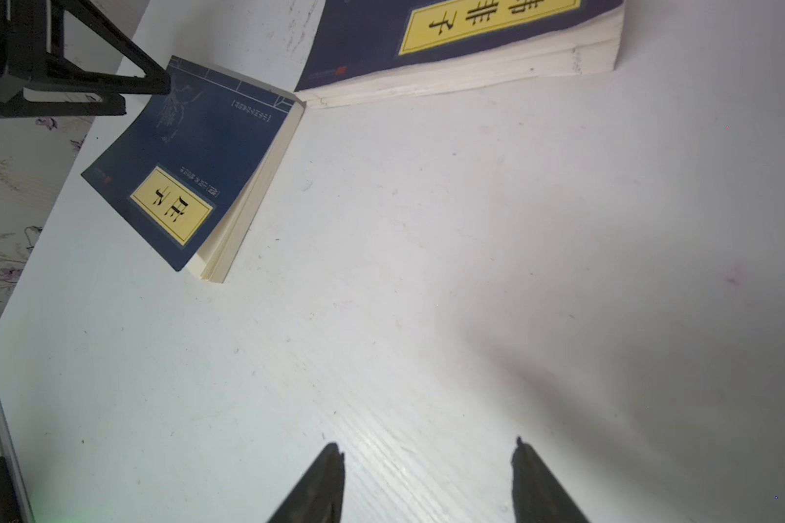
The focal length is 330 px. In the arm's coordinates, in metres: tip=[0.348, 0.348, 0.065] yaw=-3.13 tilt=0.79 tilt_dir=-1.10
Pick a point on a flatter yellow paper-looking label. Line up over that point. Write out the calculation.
Flatter yellow paper-looking label: pixel (501, 7)
Going straight down, the gripper lands at: (469, 427)
Error right in the picture: about 0.025 m
Error up in the picture: about 0.187 m
Picture right, in the arm's axes = (cos(yaw), sin(yaw)) = (cos(-3.13), sin(-3.13)) = (-1.000, -0.012)
Picture up, in the arm's axes = (-sin(yaw), cos(yaw)) = (0.012, -1.000)
Move = error right * picture right + error up * picture up = 0.025 * (-1.000, -0.012) + 0.187 * (0.012, -1.000) = (-0.023, -0.187) m
Target = tip + move = (0.348, 0.348) + (-0.023, -0.187) = (0.325, 0.161) m
Length of the move = sqrt((-0.023)^2 + (-0.187)^2) = 0.188 m
Lined up already (within 0.02 m)? 0.188 >= 0.02, so no
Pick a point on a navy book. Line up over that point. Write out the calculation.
Navy book: pixel (387, 25)
Going straight down, the gripper lands at: (469, 427)
Error right in the picture: about -0.043 m
Error up in the picture: about 0.211 m
Picture right, in the arm's axes = (cos(yaw), sin(yaw)) = (cos(-3.13), sin(-3.13)) = (-1.000, -0.012)
Picture up, in the arm's axes = (-sin(yaw), cos(yaw)) = (0.012, -1.000)
Move = error right * picture right + error up * picture up = -0.043 * (-1.000, -0.012) + 0.211 * (0.012, -1.000) = (0.046, -0.210) m
Target = tip + move = (0.348, 0.348) + (0.046, -0.210) = (0.394, 0.138) m
Length of the move = sqrt(0.046^2 + (-0.210)^2) = 0.215 m
Lined up already (within 0.02 m)? 0.215 >= 0.02, so no
